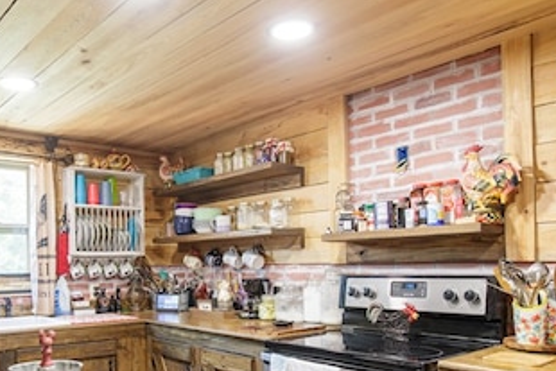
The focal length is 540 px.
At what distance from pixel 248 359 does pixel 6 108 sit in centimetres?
196

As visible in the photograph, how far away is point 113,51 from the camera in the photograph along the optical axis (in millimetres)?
2308

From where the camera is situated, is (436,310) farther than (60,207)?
No

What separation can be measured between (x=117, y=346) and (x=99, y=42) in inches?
71.8

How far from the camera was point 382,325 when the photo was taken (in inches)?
105

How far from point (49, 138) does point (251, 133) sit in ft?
4.58

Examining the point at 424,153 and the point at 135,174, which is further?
the point at 135,174

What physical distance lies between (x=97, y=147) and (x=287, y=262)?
1.70 metres

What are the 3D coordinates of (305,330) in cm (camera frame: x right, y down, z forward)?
(13, 74, 274)

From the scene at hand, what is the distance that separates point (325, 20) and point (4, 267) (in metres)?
2.58

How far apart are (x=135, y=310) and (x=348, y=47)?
2283 millimetres

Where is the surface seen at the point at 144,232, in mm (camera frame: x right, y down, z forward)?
(-1027, 354, 4030)

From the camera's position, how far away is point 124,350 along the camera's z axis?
10.3ft

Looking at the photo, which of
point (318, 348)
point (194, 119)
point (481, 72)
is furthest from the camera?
point (194, 119)

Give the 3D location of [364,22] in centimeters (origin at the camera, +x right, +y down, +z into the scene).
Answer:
(31, -61, 229)

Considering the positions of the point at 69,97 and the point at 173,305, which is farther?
the point at 173,305

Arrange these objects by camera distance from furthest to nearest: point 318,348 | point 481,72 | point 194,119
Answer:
point 194,119 → point 481,72 → point 318,348

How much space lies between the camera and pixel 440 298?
256 centimetres

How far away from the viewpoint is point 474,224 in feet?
7.99

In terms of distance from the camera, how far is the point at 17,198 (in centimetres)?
350

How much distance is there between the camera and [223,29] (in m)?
2.22

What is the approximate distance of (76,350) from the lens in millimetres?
2906

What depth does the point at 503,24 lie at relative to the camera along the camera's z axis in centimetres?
241
